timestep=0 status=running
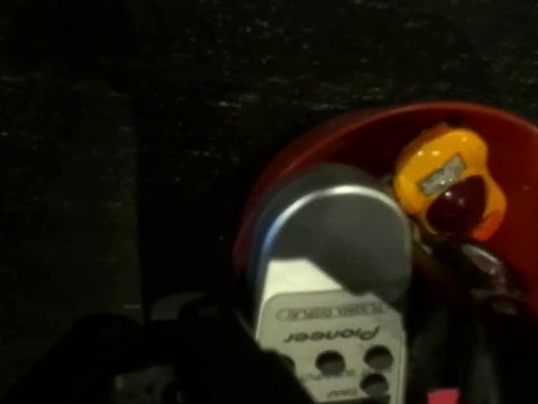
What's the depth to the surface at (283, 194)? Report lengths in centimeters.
15.7 cm

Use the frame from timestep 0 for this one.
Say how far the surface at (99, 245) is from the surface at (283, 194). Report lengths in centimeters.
9.8 cm

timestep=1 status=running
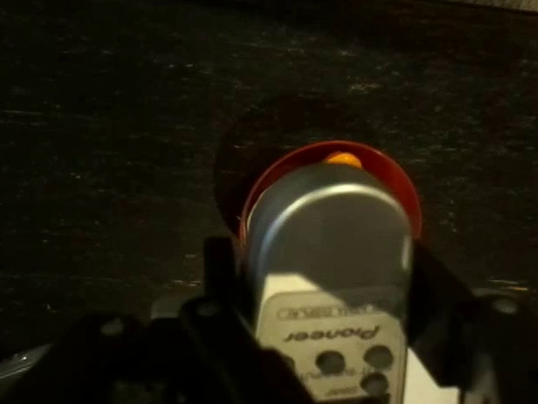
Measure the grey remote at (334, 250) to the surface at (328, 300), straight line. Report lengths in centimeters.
1.2 cm

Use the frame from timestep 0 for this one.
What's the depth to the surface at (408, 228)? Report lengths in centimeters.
16.2 cm

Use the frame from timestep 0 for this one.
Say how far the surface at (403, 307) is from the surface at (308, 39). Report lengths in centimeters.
9.8 cm

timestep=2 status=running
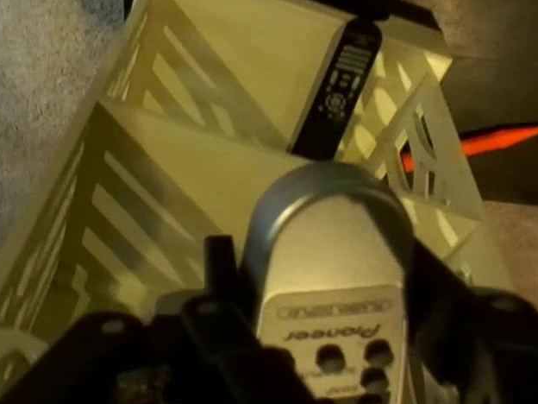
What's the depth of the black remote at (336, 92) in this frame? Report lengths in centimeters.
85.7 cm

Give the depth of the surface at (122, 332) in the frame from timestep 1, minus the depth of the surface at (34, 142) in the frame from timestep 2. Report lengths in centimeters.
-146.2 cm

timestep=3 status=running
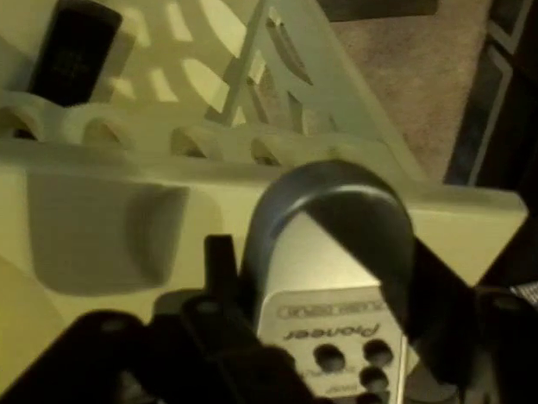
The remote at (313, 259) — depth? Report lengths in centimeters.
14.7 cm

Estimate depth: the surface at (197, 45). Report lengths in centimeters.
56.6 cm

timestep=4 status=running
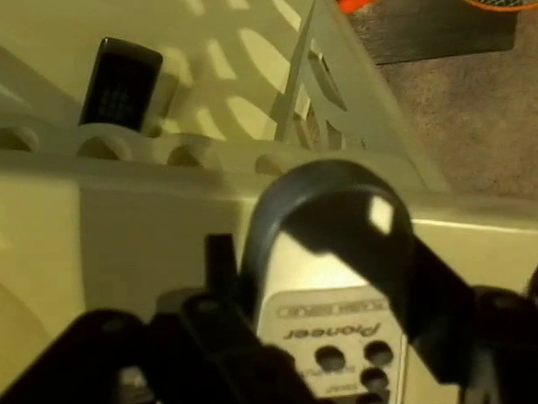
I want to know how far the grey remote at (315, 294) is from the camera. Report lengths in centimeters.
15.0 cm

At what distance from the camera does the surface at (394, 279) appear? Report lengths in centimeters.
15.3 cm

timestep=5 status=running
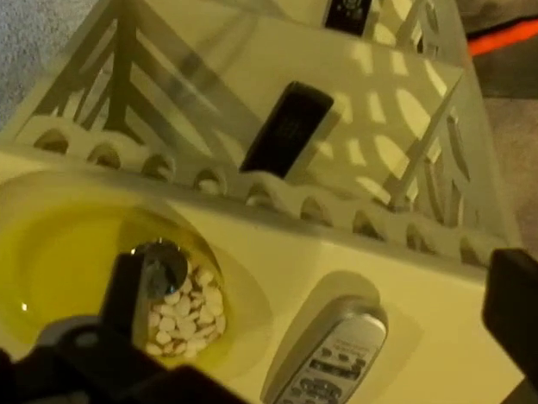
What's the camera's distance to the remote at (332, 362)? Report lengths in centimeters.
44.6 cm

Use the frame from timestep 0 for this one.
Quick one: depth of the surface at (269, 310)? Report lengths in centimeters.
15.4 cm

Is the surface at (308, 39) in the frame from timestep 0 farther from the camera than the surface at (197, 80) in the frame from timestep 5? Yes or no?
no

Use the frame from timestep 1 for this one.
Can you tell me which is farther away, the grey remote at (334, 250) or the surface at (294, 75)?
the surface at (294, 75)

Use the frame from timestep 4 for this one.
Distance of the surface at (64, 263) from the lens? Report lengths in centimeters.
22.8 cm

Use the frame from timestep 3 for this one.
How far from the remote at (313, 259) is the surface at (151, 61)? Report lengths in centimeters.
45.6 cm

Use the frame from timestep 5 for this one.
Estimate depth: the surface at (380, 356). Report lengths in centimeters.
47.2 cm

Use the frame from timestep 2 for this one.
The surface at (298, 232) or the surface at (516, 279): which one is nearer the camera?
the surface at (298, 232)

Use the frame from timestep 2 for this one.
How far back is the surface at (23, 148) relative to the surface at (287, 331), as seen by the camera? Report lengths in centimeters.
144.0 cm

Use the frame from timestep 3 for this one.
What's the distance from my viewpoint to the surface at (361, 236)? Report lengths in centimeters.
14.9 cm

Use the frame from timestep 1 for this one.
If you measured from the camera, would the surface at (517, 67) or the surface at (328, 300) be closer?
the surface at (328, 300)

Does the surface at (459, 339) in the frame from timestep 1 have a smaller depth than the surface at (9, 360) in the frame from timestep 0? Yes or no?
yes

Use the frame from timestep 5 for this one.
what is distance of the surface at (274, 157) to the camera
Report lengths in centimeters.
76.5 cm

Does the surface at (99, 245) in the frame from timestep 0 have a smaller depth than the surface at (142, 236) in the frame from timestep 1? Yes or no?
yes

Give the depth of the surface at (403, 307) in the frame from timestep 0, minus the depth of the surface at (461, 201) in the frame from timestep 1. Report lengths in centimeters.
-31.1 cm

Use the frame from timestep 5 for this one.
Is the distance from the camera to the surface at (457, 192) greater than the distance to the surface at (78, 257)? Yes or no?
yes

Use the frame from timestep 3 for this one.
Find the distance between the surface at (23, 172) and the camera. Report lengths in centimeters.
20.6 cm

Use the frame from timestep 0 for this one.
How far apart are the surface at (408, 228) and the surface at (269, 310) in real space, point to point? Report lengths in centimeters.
4.1 cm

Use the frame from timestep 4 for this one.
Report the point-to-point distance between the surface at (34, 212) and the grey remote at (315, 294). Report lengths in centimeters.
11.3 cm

